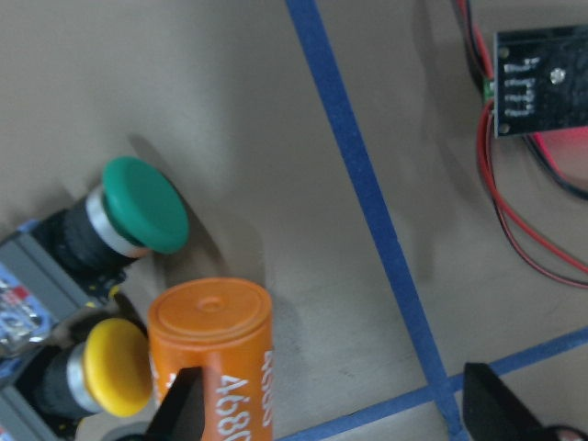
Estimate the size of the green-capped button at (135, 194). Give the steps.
Actual size ≈ 3.7 cm
Endpoints: (113, 161), (173, 251)
Size in pixels = √((173 - 113)² + (251 - 161)²) = 108 px
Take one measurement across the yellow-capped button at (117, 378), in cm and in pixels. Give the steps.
Actual size ≈ 3.8 cm
Endpoints: (112, 319), (121, 416)
Size in pixels = √((121 - 112)² + (416 - 319)²) = 97 px
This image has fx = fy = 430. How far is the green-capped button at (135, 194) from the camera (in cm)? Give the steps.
Distance = focal length · actual size / size in pixels = 430 · 3.7 / 108 = 14.7 cm
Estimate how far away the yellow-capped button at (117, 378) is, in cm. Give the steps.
Distance = focal length · actual size / size in pixels = 430 · 3.8 / 97 = 16.8 cm
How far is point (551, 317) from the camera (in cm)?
20.2
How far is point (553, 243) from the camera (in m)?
0.190
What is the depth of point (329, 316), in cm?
19.5
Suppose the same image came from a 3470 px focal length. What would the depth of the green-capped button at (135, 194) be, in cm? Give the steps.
Distance = focal length · actual size / size in pixels = 3470 · 3.7 / 108 = 118.9 cm
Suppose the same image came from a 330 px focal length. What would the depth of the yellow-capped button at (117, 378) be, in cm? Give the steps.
Distance = focal length · actual size / size in pixels = 330 · 3.8 / 97 = 12.9 cm
